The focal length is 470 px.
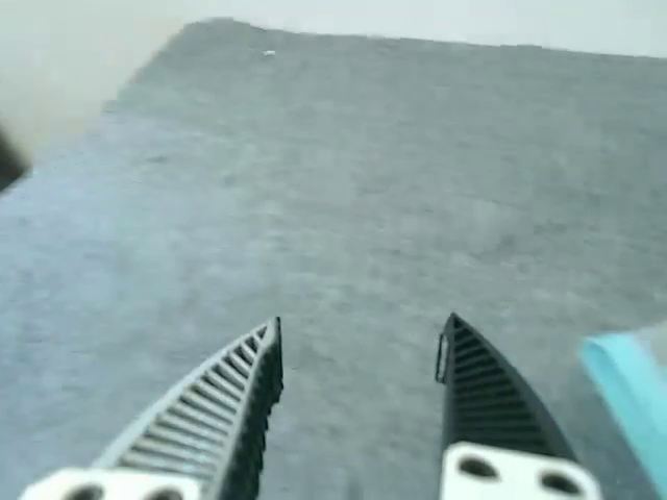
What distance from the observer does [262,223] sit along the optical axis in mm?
280

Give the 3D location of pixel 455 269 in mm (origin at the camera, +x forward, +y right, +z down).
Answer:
(248, 68, 11)

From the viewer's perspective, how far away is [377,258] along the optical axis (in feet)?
0.833

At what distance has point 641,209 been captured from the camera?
27.0 centimetres

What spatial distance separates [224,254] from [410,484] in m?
0.152

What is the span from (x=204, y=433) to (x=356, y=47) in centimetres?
35.0

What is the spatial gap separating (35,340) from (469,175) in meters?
0.261

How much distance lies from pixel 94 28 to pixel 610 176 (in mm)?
557

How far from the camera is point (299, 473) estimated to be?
0.203 meters

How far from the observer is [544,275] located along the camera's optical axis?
24.6 centimetres

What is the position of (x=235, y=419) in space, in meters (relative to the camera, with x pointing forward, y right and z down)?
(0.088, -0.017, 0.032)

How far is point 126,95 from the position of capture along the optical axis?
1.336 ft

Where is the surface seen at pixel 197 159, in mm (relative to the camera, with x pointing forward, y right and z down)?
(329, -89, -62)

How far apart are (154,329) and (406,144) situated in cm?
18.5

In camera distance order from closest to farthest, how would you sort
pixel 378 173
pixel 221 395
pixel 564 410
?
pixel 221 395 → pixel 564 410 → pixel 378 173

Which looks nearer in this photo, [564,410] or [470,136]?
[564,410]

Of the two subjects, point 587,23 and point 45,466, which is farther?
point 587,23

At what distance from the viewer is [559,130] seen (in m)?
0.305

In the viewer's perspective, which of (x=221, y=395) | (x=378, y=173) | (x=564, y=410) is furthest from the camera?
(x=378, y=173)

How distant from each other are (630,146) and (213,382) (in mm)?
306

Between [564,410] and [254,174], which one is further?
[254,174]

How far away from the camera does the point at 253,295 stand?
25.2 centimetres

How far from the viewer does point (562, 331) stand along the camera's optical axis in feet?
0.746
